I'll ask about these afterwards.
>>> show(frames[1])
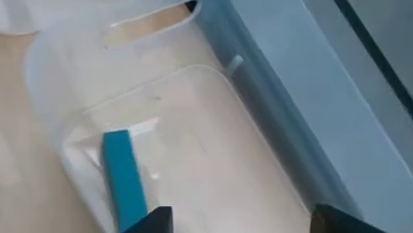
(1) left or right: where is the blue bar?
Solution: Left
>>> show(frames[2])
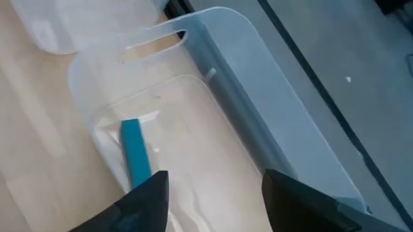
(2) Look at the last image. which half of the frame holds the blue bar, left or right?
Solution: Left
